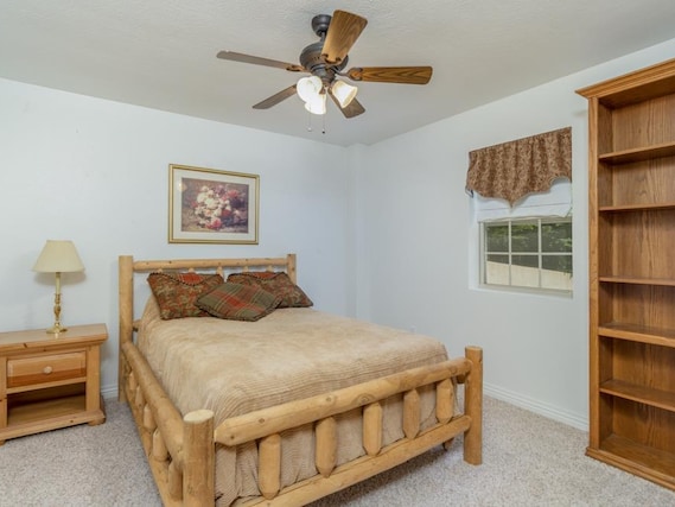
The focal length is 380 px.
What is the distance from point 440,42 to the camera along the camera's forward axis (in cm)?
224

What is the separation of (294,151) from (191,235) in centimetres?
144

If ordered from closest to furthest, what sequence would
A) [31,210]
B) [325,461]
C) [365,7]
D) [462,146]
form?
[325,461], [365,7], [31,210], [462,146]

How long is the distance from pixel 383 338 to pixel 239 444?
1037 mm

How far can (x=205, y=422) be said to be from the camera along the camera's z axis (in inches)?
49.1

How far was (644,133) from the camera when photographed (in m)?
2.33

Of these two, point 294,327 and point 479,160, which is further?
point 479,160

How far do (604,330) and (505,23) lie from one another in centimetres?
180

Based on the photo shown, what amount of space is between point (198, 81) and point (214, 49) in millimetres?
491

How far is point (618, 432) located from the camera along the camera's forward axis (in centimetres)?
240

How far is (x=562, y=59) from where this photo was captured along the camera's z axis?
2484 millimetres

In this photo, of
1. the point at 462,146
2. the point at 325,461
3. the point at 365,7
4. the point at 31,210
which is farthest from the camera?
the point at 462,146

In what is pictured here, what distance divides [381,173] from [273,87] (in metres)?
1.75

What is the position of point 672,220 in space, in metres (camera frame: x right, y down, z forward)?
(1.89, -0.19, 2.23)

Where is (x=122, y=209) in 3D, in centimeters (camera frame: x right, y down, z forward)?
(-180, -37, 308)

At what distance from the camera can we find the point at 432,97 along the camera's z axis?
305cm

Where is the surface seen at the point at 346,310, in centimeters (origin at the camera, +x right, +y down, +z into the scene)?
(10, 66, 436)

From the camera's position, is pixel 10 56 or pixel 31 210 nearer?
pixel 10 56

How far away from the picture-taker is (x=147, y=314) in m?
2.88

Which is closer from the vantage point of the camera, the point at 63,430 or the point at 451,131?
the point at 63,430

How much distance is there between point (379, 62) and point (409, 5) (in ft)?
1.82

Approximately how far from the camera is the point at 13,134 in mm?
2645

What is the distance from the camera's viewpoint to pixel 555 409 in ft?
9.13
